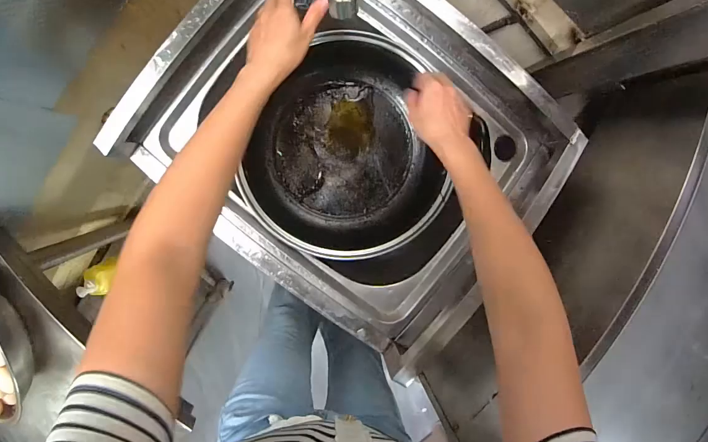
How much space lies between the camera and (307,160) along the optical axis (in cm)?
64.7

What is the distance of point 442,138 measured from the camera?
0.407 m

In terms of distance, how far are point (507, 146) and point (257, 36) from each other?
40.8 centimetres

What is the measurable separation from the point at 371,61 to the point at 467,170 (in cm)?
33.1

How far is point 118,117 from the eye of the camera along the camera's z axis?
16.19 inches

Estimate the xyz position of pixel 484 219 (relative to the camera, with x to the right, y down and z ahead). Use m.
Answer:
(0.129, 0.001, 0.363)

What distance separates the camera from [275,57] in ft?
1.193

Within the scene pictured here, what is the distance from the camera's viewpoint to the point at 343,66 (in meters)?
0.627

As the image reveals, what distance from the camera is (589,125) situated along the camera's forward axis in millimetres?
613

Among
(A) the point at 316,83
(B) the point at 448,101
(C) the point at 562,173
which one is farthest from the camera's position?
(A) the point at 316,83

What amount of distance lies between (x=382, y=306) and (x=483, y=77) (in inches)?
15.15

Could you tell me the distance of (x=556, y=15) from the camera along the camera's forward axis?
0.544 metres

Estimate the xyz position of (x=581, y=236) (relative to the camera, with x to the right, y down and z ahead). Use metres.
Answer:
(0.361, 0.036, 0.528)

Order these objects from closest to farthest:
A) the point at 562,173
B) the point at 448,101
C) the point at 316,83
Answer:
the point at 448,101, the point at 562,173, the point at 316,83

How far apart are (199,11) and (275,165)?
30.1cm

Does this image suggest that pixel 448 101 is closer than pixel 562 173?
Yes

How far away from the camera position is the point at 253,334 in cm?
124.6

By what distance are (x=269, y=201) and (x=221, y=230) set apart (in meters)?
0.139

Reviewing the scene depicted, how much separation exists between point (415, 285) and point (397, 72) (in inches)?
14.11

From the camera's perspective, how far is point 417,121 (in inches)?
17.02

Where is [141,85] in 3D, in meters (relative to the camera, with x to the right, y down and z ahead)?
(-0.272, -0.166, 0.408)
